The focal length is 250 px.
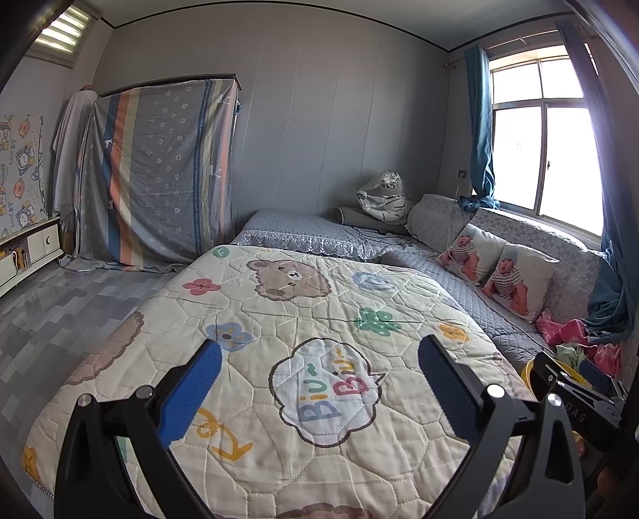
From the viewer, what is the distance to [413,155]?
237.6cm

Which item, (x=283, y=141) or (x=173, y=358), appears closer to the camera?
(x=173, y=358)

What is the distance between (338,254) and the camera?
158.1 cm

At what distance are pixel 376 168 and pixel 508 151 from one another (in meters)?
1.420

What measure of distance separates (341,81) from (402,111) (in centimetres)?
74.6

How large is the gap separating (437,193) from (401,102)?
3.773 ft

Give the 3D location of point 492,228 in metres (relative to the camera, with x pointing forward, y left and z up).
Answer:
(1.398, -1.216, 0.305)

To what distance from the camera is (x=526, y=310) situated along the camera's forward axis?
0.877 m

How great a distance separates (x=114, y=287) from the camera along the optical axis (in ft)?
4.552

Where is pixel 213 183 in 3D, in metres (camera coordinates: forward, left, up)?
(1.702, 0.832, 0.690)

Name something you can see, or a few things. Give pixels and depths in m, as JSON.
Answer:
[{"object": "quilt", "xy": [319, 359], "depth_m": 0.346}]

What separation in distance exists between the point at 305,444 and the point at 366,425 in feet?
0.241

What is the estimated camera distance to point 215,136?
5.135 feet

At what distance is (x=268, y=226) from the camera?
1.635 m

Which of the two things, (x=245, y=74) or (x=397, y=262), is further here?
(x=245, y=74)

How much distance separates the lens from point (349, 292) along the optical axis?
0.574 meters

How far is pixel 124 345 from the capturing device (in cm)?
26.9

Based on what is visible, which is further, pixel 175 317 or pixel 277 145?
pixel 277 145
